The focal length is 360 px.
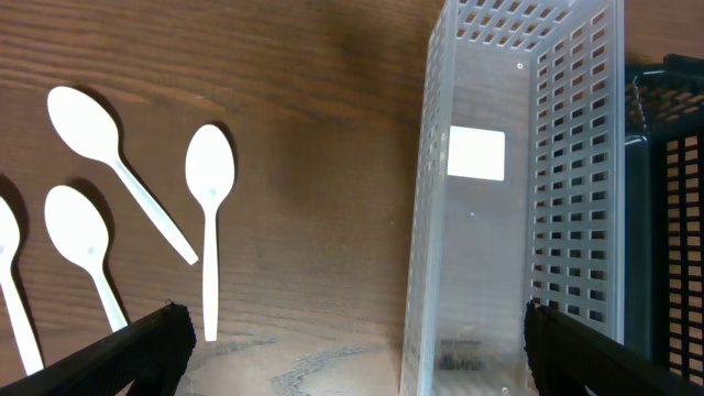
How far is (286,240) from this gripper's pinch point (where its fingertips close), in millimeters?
206

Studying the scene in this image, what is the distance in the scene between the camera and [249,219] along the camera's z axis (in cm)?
29.2

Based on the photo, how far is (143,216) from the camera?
0.282 metres

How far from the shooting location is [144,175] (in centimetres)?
28.6

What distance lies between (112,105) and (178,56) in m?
0.066

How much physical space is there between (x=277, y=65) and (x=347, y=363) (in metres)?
0.257

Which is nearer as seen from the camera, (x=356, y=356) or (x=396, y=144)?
(x=356, y=356)

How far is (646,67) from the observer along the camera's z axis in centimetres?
27.5

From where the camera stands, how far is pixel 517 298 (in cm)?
31.1

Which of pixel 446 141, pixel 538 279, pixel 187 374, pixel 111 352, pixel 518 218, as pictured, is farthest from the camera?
pixel 518 218

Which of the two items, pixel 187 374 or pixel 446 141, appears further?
pixel 187 374

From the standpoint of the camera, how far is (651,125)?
0.322 m

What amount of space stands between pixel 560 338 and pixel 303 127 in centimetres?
26.1

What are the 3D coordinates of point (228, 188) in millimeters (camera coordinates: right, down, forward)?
(-102, -8, 290)

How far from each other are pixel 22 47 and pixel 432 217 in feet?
1.144

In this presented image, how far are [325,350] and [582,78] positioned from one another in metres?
0.298

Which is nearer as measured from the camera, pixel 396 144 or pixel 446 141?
pixel 446 141

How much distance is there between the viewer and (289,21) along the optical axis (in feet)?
1.037

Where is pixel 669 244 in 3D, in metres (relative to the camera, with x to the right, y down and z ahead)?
(0.275, 0.041, 0.309)

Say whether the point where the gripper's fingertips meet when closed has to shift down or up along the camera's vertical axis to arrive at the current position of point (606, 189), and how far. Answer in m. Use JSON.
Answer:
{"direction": "up", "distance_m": 0.039}

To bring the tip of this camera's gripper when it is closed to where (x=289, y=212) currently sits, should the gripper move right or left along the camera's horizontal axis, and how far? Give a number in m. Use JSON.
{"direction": "left", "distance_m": 0.052}

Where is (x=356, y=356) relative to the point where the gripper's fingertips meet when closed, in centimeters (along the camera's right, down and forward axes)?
(0.3, 9.6, 19.5)

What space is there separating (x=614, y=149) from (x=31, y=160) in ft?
1.413

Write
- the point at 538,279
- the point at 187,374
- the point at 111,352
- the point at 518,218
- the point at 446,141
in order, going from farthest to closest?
the point at 518,218 → the point at 538,279 → the point at 187,374 → the point at 446,141 → the point at 111,352

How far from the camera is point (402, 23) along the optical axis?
1.080 feet

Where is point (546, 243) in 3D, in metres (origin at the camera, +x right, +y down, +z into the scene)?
(0.159, 0.038, 0.294)

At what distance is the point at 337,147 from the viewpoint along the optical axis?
30.8cm
